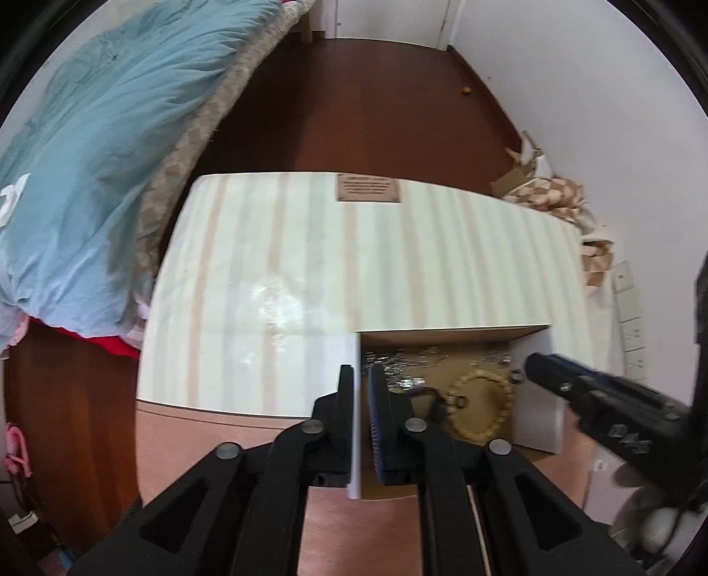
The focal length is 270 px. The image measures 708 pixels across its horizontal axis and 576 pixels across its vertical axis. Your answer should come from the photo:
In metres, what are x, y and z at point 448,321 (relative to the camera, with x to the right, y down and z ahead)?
(0.095, 0.033, 0.265)

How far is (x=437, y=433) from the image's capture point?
0.233 feet

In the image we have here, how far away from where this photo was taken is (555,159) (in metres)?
0.777

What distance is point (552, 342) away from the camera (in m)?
0.190

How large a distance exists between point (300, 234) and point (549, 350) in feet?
0.895

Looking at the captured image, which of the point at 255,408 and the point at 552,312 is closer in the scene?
the point at 255,408

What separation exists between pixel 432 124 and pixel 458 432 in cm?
123.5

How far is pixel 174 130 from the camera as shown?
0.992 ft

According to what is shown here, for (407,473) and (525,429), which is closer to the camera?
(407,473)

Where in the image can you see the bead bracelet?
[480, 408]

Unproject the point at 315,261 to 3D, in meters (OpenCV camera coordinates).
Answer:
(-0.039, -0.027, 0.278)

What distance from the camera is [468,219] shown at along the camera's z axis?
0.311 meters

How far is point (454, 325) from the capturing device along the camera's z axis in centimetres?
26.4

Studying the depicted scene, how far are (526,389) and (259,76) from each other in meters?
1.761

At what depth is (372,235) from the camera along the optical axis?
0.292 meters

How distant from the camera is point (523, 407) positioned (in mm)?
217

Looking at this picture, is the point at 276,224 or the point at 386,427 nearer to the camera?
the point at 386,427

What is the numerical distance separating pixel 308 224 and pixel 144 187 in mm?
248
